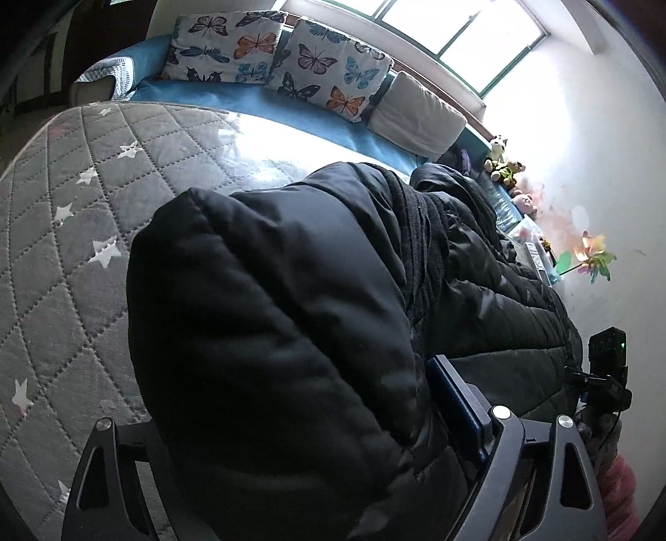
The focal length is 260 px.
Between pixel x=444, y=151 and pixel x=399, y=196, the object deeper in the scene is pixel x=444, y=151.
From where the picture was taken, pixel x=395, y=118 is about 1.244 m away.
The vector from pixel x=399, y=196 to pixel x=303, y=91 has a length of 1.372 m.
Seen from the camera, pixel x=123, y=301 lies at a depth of 0.120 m.
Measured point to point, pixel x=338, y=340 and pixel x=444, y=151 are 1.807 m apart.
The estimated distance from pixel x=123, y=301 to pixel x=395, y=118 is 1.613 m.
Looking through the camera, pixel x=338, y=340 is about 0.067 m away.
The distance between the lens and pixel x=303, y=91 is 1.042 m.
